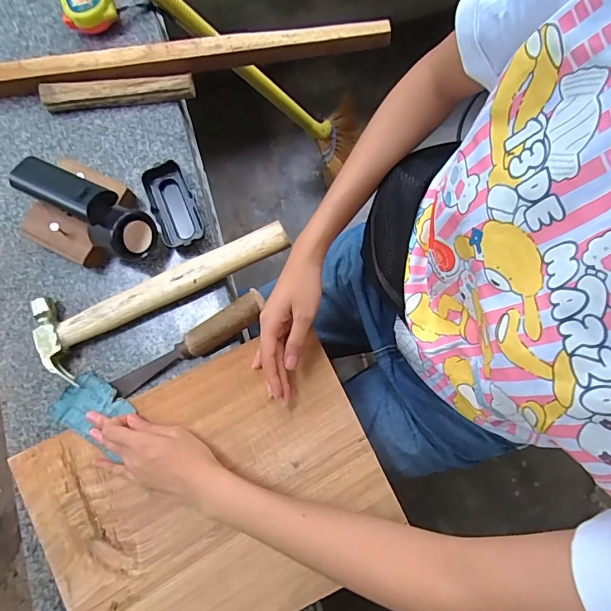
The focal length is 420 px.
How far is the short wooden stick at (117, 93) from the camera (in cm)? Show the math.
Edge pixels: (40, 99), (195, 88)
Physical size ≈ 20.5 cm
Size in the image = √((195 − 40)² + (99 − 88)²) = 155 px
Depth = focal length × physical size / size in the image = 420 × 20.5 / 155 = 55.5 cm
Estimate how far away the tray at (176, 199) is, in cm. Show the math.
Edge pixels: (157, 166), (189, 245)
Physical size ≈ 10.7 cm
Size in the image = √((189 − 157)² + (245 − 166)²) = 85 px
Depth = focal length × physical size / size in the image = 420 × 10.7 / 85 = 52.9 cm
